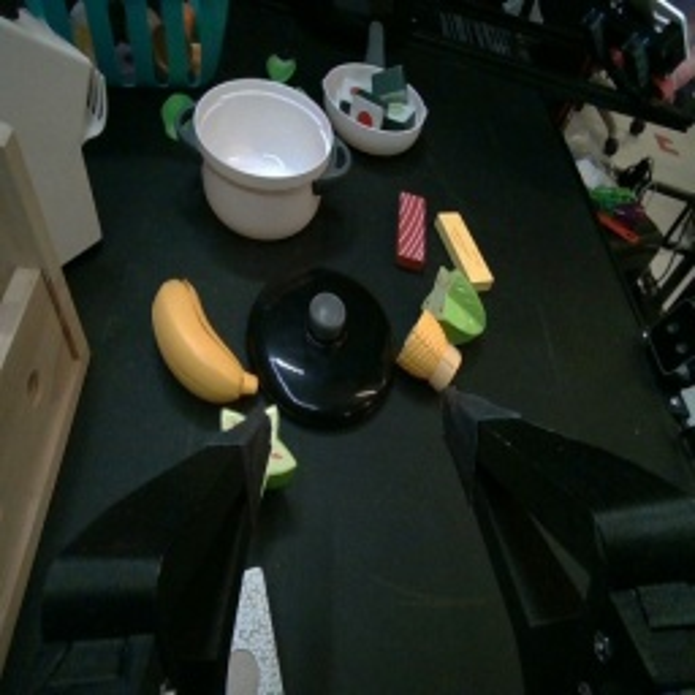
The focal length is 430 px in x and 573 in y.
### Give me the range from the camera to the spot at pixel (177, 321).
roughly 25.4 cm

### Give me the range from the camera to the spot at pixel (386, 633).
roughly 22.0 cm

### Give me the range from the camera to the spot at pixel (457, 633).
roughly 22.7 cm

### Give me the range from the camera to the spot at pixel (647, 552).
roughly 7.1 cm

